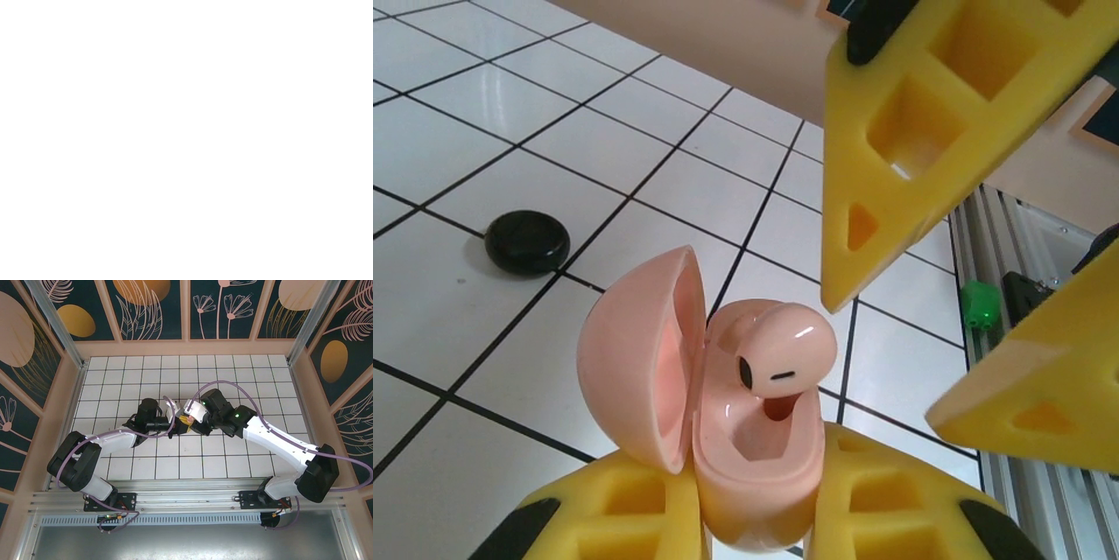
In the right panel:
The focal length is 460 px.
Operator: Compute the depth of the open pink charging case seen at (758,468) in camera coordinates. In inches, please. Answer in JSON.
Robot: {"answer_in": 2.5}
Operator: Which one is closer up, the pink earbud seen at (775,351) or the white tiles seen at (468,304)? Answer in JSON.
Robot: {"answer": "pink earbud"}
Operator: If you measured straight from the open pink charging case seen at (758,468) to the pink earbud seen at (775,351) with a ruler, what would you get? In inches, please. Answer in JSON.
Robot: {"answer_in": 0.6}
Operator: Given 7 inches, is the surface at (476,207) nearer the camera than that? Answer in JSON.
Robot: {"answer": false}
